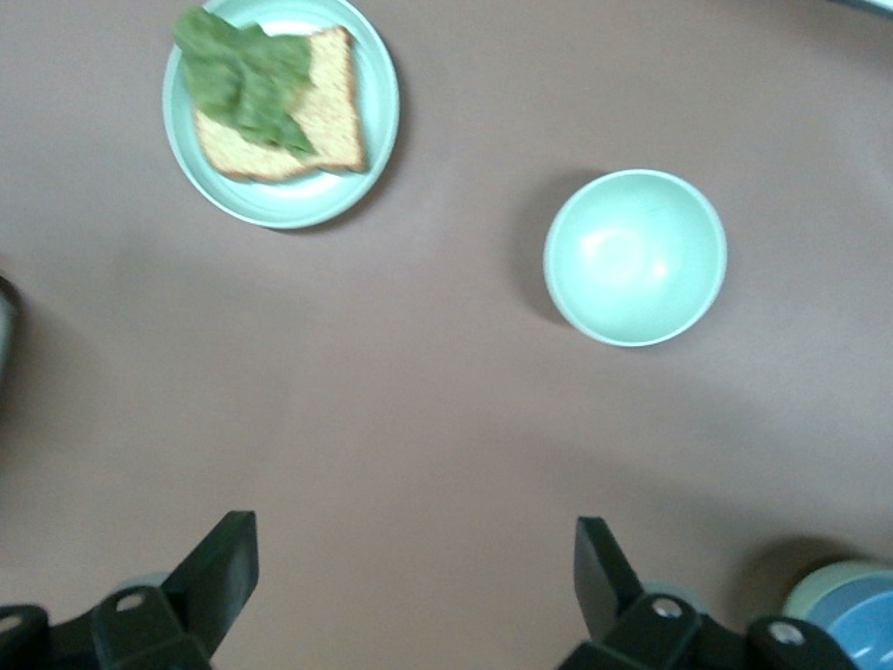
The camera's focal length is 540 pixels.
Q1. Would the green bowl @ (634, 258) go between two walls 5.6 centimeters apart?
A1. No.

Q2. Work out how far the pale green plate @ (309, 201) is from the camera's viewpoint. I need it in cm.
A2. 47.4

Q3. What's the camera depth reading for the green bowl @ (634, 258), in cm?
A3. 45.9

